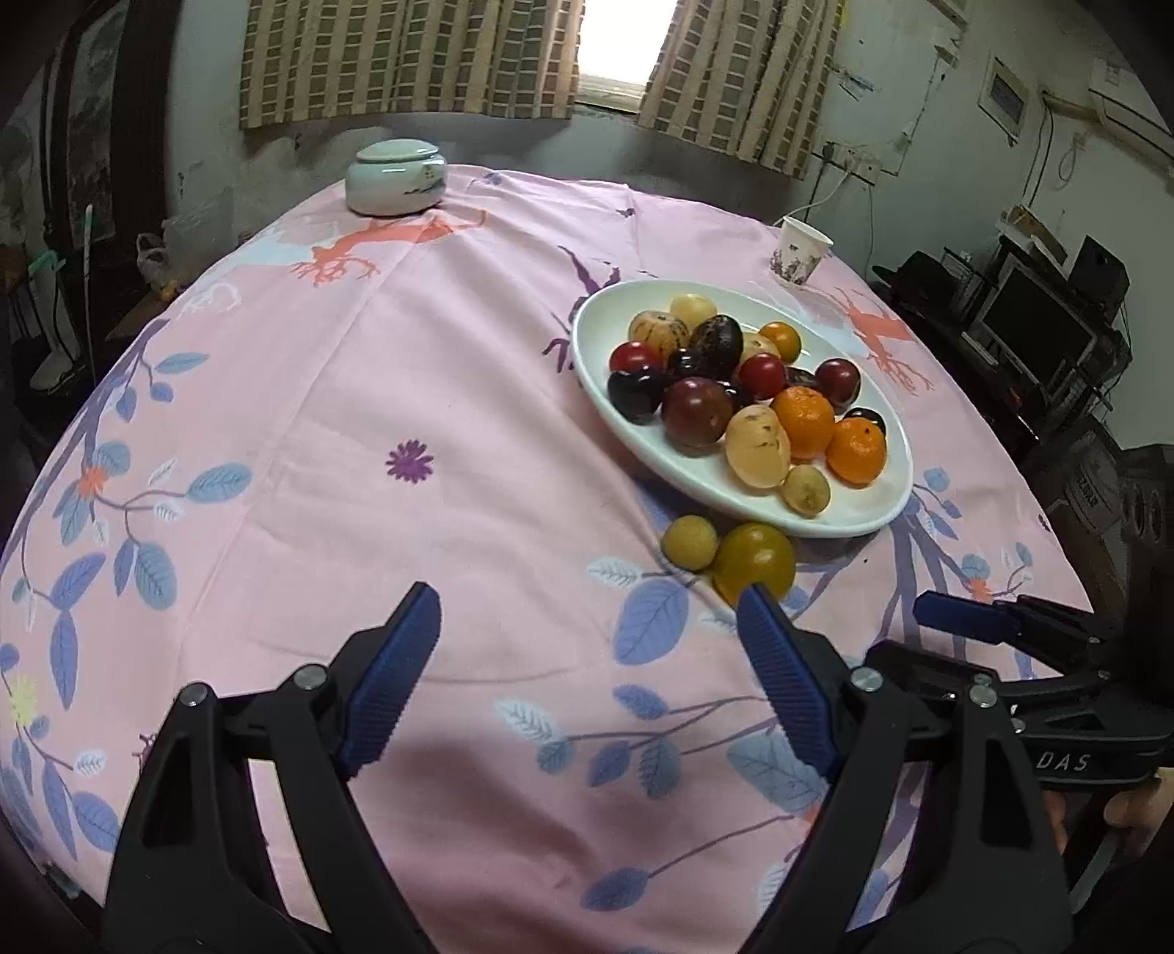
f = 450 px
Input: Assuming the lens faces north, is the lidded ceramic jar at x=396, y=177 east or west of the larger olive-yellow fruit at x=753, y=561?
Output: West.
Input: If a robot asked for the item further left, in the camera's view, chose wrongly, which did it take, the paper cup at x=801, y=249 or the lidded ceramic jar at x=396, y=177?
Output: The paper cup.
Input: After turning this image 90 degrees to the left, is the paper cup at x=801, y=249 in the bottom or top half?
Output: Top.
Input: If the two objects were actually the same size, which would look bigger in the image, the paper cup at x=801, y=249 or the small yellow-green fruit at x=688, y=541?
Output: The small yellow-green fruit.
